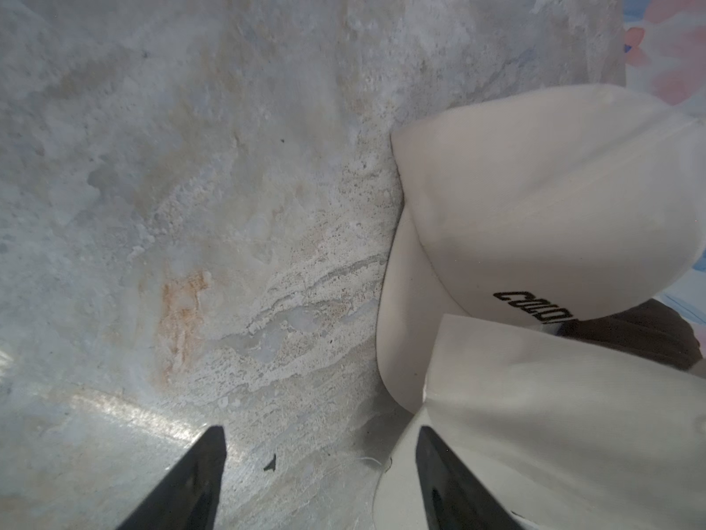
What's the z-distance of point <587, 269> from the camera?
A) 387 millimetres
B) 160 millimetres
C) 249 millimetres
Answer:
B)
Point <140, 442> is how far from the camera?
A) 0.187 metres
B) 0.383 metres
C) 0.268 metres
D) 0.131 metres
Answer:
D)
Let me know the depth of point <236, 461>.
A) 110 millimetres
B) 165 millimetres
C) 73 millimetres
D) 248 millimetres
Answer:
B)
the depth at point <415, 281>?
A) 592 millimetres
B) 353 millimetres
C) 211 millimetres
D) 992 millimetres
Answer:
C)
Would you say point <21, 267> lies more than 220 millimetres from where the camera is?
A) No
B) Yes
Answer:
A)
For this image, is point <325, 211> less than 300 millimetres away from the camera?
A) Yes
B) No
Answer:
A)
